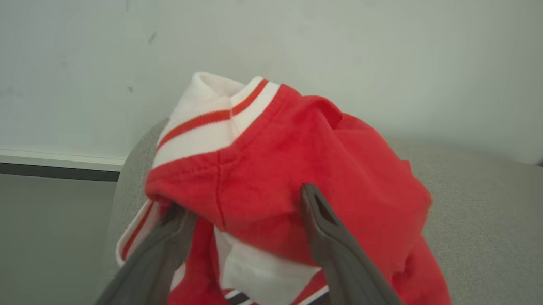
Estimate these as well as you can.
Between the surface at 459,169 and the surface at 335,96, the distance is 22 cm.
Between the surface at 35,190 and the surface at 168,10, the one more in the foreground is the surface at 168,10.
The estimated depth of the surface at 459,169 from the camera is 38 cm.
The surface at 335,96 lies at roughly 45 cm from the camera.
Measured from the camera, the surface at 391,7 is 36 cm away.
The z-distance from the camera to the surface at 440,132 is 55 cm.
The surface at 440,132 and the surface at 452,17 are 25 cm apart.
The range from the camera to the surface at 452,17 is 38 cm.
